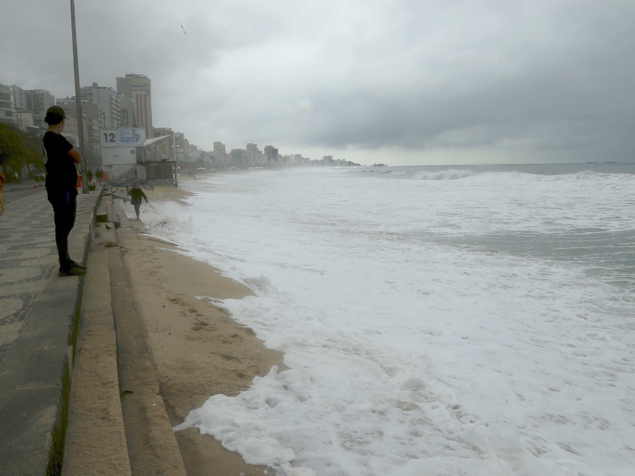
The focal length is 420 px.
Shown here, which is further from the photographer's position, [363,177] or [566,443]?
[363,177]

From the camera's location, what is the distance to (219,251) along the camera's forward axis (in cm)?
880

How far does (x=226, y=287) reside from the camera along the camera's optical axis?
596cm

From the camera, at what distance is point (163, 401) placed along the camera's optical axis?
2739 mm

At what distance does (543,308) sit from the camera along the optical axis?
20.1ft

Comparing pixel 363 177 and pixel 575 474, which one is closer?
pixel 575 474

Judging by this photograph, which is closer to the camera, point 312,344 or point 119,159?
point 312,344

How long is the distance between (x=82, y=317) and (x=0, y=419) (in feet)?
5.72

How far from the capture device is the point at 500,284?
731cm

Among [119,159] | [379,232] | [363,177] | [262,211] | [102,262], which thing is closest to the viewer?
[102,262]

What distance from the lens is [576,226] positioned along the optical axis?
45.7ft

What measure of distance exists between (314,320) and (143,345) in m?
2.18

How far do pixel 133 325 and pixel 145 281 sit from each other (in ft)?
5.99

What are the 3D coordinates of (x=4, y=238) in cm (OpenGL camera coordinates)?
(-487, -1, -680)

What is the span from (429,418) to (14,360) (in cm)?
266

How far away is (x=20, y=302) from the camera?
3470 mm

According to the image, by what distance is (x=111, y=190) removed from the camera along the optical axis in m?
28.4

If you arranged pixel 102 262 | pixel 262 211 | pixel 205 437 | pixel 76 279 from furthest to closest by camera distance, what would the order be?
1. pixel 262 211
2. pixel 102 262
3. pixel 76 279
4. pixel 205 437

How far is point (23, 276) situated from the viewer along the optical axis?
4257 mm

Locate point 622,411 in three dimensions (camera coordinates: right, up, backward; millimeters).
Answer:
(2653, -1506, -3567)

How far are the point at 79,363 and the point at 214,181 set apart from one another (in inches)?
2805

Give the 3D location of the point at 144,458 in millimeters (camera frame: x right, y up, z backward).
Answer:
(-851, -1090, -2124)

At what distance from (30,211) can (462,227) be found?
13.2 m
